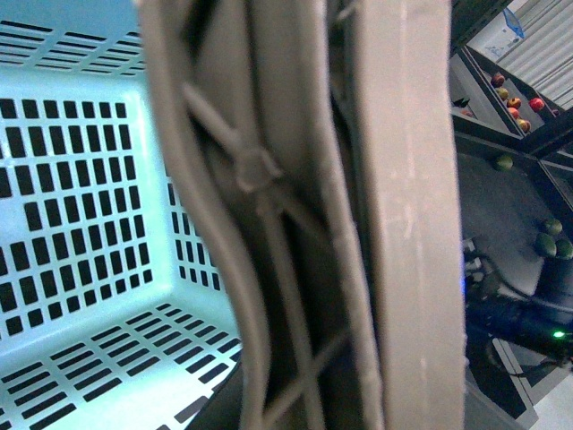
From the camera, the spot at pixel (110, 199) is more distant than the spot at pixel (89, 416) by 0.09 meters.
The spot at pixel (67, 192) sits 0.28 meters from the camera.
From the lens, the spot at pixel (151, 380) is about 0.24 meters away.
